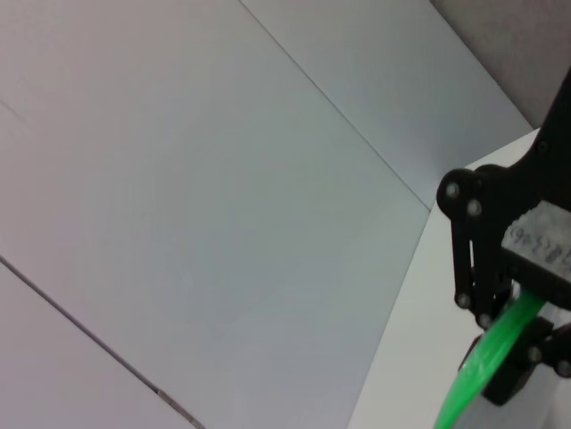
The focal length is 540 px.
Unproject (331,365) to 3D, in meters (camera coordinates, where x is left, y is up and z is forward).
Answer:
(-0.055, -0.157, 0.576)

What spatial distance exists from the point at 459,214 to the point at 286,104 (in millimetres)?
544

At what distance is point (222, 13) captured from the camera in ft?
2.13

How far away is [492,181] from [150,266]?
0.39 metres

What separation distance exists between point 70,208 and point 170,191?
0.10 metres

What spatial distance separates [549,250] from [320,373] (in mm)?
456

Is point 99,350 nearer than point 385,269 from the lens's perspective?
Yes

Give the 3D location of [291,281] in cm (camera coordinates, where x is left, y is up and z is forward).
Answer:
(-1.3, -7.0, 58.1)

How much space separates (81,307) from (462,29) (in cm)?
90.5

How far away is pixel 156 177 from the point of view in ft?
1.71

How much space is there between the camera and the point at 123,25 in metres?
0.56

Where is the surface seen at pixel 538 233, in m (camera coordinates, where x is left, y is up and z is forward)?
(-0.064, -0.004, 0.135)

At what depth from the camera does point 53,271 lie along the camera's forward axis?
1.417ft

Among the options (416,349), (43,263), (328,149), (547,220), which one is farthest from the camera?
(328,149)

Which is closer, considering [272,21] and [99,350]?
[99,350]

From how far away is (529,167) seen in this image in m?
0.13

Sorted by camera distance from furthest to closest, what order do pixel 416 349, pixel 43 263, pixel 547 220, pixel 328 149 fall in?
pixel 328 149 → pixel 416 349 → pixel 43 263 → pixel 547 220

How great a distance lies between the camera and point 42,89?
1.573 feet

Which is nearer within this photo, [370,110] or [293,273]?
[293,273]

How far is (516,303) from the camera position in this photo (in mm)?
145

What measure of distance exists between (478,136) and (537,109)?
0.833ft

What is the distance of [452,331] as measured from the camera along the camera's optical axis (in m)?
0.54

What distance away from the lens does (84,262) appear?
449 millimetres
